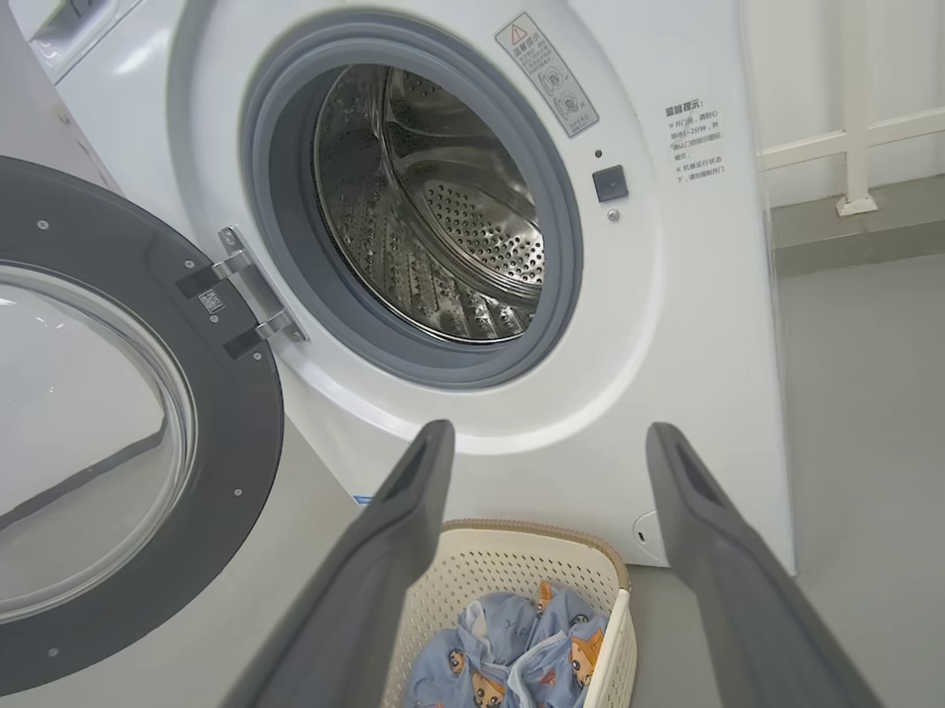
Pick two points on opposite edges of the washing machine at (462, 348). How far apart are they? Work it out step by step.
True size ≈ 59.6 cm
Edges: (52, 348), (775, 348)
Size in pixels = 775 − 52 = 723 px
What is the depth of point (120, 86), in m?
0.405
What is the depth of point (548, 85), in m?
0.315
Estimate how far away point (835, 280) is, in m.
0.949
